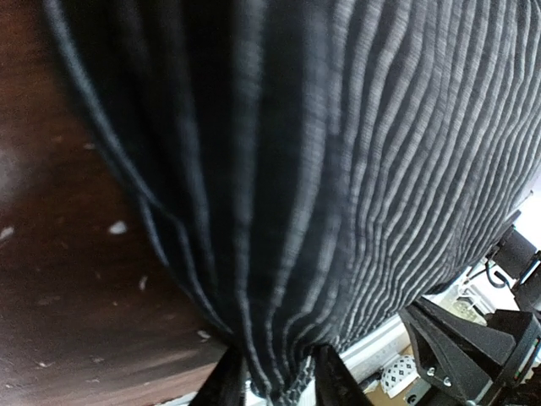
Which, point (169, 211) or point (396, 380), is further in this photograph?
point (396, 380)

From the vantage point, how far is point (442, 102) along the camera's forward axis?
6.6cm

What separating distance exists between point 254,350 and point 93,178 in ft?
0.22

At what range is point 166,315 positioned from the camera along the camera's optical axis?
0.06 meters

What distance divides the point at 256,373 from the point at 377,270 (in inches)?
2.18

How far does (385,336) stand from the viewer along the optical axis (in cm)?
24.8

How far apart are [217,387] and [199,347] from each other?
0.77 inches

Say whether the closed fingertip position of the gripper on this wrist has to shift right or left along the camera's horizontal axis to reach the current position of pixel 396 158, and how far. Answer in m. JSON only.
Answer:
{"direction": "right", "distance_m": 0.030}

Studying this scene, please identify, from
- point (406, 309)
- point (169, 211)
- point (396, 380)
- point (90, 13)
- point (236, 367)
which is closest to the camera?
point (90, 13)

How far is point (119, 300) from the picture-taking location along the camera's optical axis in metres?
0.05

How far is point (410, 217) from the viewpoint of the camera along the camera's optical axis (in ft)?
0.29

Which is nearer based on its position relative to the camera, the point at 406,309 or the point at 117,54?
the point at 117,54

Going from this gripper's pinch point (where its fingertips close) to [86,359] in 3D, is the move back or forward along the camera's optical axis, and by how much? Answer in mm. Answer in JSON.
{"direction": "back", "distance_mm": 37}

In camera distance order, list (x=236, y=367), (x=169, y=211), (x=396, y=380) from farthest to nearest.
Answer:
1. (x=396, y=380)
2. (x=236, y=367)
3. (x=169, y=211)

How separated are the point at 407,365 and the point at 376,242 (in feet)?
2.01

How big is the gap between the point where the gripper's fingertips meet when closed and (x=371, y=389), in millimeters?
654

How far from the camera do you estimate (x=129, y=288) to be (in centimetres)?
5.1

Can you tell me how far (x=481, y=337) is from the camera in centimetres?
12.3

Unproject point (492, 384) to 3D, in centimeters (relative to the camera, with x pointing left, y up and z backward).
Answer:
(-12.0, -9.7, -10.8)

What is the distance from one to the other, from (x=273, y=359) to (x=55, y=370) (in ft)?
0.22

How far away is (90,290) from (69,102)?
0.117ft

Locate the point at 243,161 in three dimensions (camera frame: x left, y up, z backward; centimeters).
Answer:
(0.6, 0.9, -4.8)

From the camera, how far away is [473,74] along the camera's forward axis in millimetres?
65

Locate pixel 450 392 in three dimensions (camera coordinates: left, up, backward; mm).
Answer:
(-112, -117, -136)

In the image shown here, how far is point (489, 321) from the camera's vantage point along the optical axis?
15.6 cm

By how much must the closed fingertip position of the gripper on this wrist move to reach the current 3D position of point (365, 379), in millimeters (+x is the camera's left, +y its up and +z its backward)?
(-189, -314, -434)

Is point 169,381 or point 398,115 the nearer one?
point 398,115
